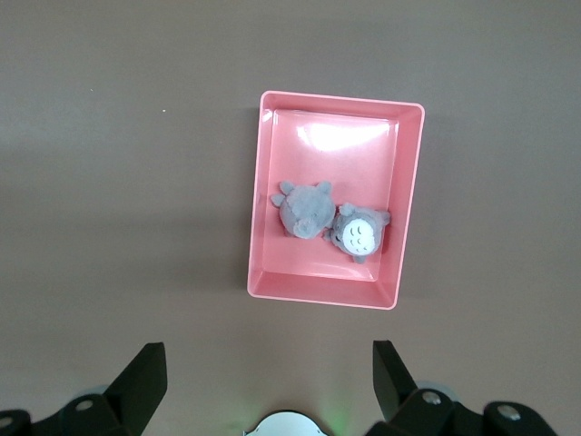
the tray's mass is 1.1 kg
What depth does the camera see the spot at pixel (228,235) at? Its depth is about 25.6 inches.
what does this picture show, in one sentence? it's a view from above of two little grey plush toys in a pink tray, with black gripper parts at the bottom of the frame.
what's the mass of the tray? the tray's mass is 1.1 kg.
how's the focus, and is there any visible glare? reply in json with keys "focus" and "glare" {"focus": "mostly sharp", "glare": true}
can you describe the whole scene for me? a pink rectangular tray sits on a plain grey surface with two small grey plush toys inside it, one of them showing a white belly. black gripper fingers poke in from the bottom left and bottom right corners, with a pale rounded object at the bottom edge between them.
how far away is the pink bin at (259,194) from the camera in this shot 22.6 inches.
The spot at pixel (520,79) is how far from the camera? It's about 22.8 inches away.
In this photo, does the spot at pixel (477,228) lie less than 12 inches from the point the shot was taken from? nope
